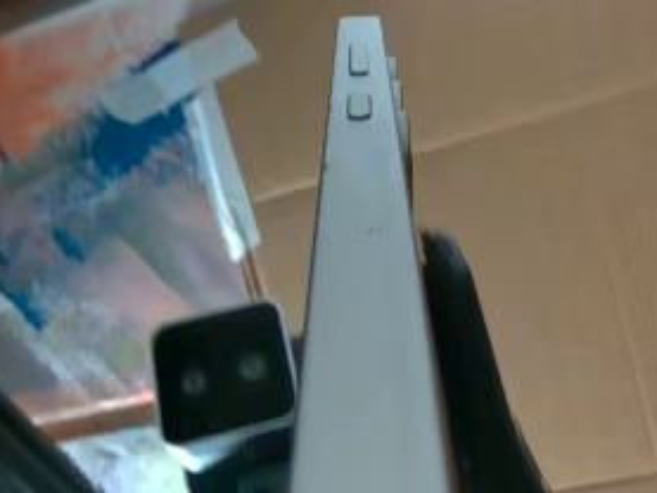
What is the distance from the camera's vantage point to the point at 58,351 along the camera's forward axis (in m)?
0.973

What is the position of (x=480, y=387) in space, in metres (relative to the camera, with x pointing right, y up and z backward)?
(0.024, -0.023, -0.121)

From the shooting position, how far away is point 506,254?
80.7cm

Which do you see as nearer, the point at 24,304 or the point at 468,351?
the point at 468,351

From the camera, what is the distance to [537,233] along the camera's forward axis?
79.5cm

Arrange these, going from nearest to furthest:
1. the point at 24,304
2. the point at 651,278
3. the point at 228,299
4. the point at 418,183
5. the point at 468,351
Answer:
1. the point at 468,351
2. the point at 651,278
3. the point at 418,183
4. the point at 228,299
5. the point at 24,304

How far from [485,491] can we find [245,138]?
792mm

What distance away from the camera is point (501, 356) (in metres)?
0.814

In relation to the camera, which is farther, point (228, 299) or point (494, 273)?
point (228, 299)

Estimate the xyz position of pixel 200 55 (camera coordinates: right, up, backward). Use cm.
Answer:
(-14.4, 21.5, -90.1)

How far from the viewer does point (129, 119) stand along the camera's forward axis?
3.056 feet

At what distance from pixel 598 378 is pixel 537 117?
277mm

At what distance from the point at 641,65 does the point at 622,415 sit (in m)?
0.354

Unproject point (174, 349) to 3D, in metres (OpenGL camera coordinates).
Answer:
(-0.045, -0.031, -0.228)

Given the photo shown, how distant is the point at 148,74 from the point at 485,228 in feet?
1.408

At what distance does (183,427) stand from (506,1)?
2.256 ft

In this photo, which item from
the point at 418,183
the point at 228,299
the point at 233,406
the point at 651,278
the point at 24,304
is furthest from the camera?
the point at 24,304

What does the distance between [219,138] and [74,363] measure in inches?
13.31

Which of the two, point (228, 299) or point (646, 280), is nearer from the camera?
point (646, 280)

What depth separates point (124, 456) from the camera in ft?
3.126

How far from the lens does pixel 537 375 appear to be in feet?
2.635

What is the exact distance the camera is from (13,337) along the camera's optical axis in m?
0.991

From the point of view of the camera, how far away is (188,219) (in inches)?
36.03
